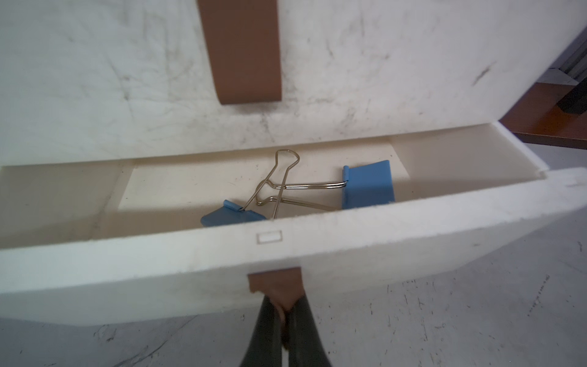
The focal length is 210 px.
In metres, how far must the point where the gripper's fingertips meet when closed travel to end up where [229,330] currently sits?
0.127

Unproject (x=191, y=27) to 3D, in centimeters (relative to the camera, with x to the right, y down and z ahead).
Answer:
(-2.7, -4.0, 5.8)

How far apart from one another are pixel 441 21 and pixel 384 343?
0.699ft

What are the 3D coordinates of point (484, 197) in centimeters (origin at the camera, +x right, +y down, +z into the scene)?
(7.3, 0.6, 7.6)

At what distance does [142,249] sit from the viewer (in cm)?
6.2

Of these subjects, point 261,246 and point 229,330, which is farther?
point 229,330

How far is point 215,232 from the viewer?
0.065 meters

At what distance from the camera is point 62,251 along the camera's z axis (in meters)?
0.062

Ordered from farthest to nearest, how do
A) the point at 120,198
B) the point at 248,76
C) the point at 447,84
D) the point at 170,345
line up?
the point at 170,345 > the point at 120,198 > the point at 447,84 > the point at 248,76

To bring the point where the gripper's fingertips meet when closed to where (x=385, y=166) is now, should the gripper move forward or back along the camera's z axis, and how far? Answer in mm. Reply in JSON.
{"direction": "forward", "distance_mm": 54}

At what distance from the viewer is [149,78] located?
0.067 meters

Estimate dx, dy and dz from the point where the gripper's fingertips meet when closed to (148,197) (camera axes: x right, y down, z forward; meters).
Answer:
(-0.102, -0.039, 0.054)

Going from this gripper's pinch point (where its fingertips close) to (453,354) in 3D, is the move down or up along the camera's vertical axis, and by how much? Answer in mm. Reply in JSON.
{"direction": "down", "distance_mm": 86}

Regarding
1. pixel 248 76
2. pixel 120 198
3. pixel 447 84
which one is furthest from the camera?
pixel 120 198

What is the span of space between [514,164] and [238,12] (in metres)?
0.128

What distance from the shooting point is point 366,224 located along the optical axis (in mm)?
69

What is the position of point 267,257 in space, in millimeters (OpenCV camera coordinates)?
(-7, 22, 64)

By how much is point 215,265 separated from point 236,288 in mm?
28

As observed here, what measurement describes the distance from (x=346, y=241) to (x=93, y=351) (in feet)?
0.810

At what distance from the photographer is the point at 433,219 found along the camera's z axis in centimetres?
7.1

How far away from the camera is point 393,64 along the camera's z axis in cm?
7.3

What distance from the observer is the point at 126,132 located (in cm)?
8.0

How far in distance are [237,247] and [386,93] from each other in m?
0.078

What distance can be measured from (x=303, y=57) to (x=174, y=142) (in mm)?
60

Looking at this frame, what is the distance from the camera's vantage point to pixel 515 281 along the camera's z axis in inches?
8.04

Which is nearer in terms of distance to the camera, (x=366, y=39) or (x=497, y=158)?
(x=366, y=39)

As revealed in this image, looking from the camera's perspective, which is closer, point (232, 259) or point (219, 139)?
point (232, 259)
